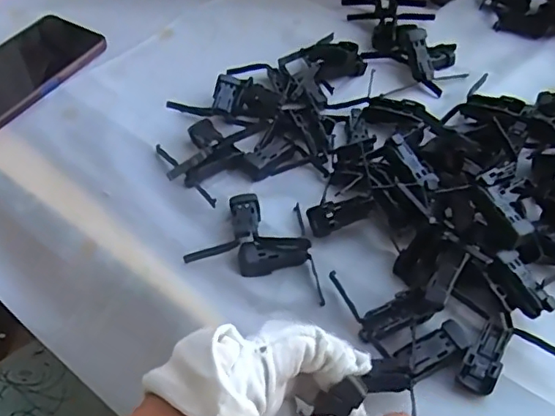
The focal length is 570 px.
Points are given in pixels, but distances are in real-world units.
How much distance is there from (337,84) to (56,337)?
30.4 cm

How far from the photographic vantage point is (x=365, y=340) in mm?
346

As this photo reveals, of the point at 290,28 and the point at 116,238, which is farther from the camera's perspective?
the point at 290,28

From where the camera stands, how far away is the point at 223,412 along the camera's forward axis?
0.208m

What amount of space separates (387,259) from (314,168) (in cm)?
9.2

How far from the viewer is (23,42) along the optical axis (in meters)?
0.721

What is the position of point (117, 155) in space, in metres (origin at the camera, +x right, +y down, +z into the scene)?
(-0.124, -0.040, 0.437)

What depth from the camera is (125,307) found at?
371 mm

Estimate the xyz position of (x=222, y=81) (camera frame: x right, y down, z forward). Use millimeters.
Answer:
(-45, -105, 470)

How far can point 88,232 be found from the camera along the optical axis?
0.396m

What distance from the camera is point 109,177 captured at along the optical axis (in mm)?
422

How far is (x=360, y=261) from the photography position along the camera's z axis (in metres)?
0.382

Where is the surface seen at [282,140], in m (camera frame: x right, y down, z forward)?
(0.004, -0.053, 0.440)

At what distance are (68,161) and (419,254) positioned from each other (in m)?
0.270

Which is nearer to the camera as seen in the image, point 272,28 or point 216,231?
point 216,231

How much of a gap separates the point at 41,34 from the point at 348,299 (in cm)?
61.0

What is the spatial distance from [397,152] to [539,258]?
116mm

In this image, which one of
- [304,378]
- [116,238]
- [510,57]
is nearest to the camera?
[304,378]

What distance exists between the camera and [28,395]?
42.8cm

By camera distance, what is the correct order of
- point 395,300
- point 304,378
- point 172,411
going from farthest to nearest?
point 395,300, point 304,378, point 172,411

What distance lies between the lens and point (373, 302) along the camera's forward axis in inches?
13.84

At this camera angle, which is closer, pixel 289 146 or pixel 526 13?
pixel 289 146

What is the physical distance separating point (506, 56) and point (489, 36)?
3.2cm
